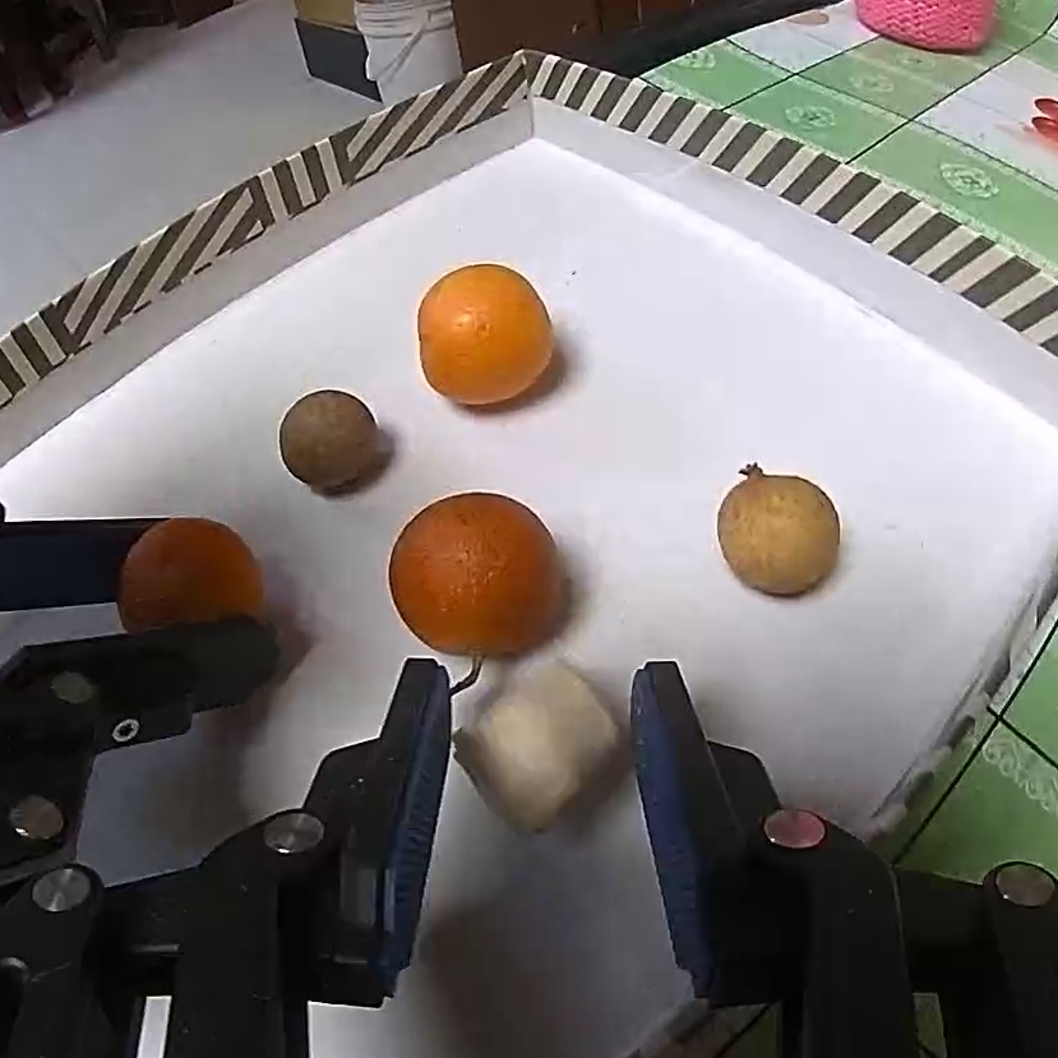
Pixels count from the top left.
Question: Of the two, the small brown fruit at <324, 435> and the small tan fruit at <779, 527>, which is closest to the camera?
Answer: the small tan fruit

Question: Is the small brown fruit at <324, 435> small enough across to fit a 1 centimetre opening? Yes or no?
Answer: no

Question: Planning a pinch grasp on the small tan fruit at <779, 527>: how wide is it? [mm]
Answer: around 24 millimetres

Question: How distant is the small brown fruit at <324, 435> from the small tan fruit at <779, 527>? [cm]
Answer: around 9.9 centimetres

